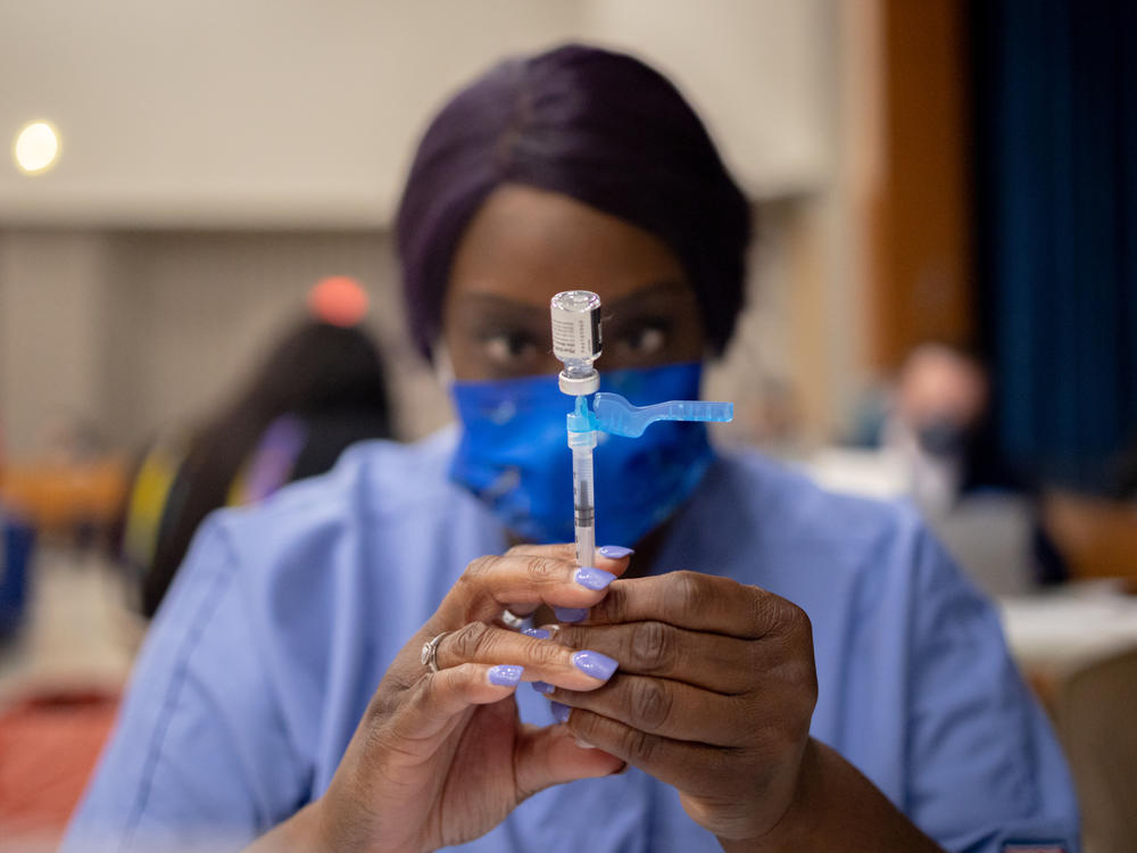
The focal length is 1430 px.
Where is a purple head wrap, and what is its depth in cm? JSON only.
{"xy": [583, 160], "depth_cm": 79.3}
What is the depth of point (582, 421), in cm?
71.0
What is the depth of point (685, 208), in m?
0.810
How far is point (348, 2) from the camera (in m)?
0.945
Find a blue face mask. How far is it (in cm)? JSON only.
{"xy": [544, 458], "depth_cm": 77.4}
